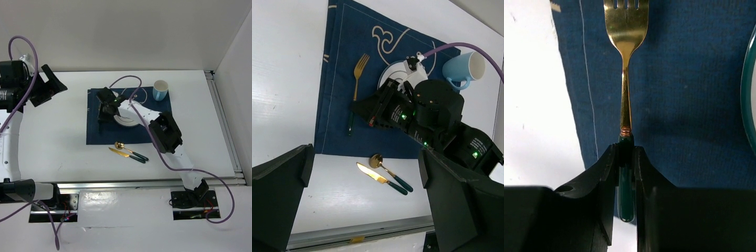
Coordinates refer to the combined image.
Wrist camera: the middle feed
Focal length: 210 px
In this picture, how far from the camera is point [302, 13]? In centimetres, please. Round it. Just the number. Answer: 43
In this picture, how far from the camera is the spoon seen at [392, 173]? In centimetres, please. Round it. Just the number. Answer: 58
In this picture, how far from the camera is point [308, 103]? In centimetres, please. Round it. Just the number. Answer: 45
